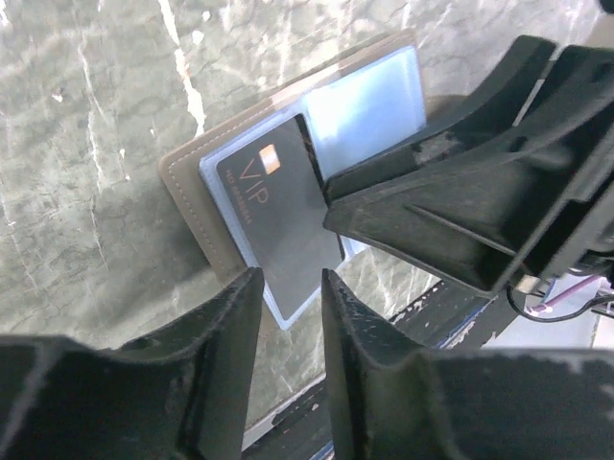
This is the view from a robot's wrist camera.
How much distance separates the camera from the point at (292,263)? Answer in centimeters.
About 19.4 cm.
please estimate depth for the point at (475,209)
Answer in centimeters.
Around 16.0 cm.
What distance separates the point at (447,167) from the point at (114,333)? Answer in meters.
Looks like 0.150 m.
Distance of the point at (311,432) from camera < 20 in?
yep
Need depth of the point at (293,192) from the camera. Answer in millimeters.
About 182 mm.
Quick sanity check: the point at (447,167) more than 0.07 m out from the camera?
yep
